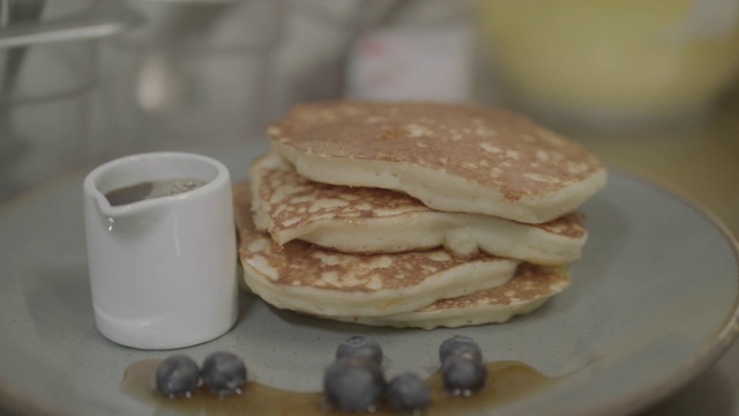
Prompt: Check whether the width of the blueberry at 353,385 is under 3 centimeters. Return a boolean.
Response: True

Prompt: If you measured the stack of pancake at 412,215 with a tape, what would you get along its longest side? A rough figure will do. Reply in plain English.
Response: Estimated 11 centimeters.

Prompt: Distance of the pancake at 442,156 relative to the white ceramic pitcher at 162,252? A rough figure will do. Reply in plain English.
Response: They're about 9 centimeters apart.

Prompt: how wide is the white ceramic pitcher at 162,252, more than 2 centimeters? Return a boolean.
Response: True

